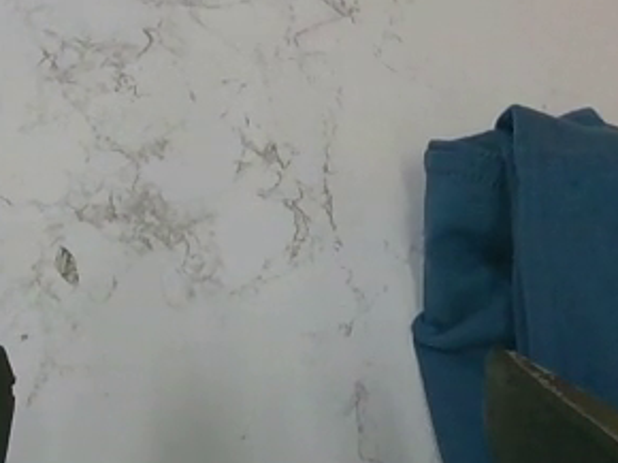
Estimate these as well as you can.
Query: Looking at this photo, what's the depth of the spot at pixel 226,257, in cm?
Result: Close to 24.5 centimetres.
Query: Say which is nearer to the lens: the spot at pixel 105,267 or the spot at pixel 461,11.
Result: The closer one is the spot at pixel 105,267.
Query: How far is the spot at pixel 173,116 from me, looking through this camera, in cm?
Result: Roughly 27.4 centimetres from the viewpoint.
